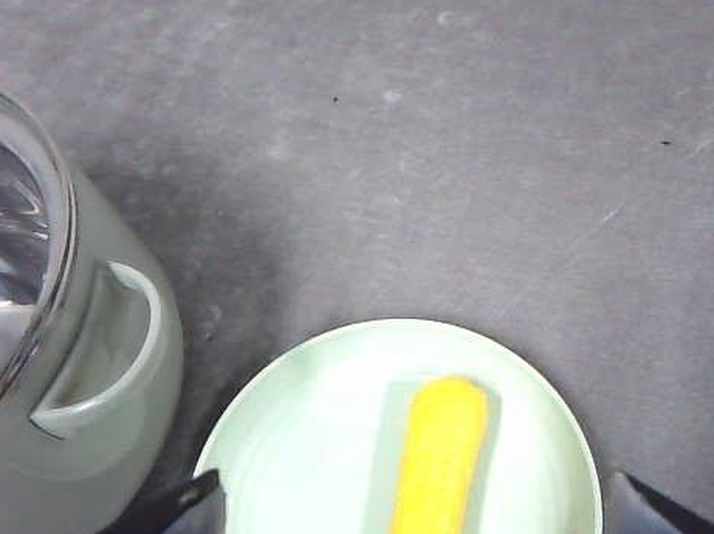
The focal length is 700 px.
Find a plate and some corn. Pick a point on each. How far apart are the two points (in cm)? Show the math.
Plate: at (298, 496), depth ≈ 36.3 cm
Corn: at (434, 517), depth ≈ 31.7 cm
Difference in the image plane ≈ 7.0 cm
Depth difference = 36.3 - 31.7 = 4.6 cm
Distance = √(difference in the image plane² + depth difference²) = √(7.0² + 4.6²) = 8.4 cm
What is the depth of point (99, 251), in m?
0.293
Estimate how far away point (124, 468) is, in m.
0.327
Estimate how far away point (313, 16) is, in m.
0.532
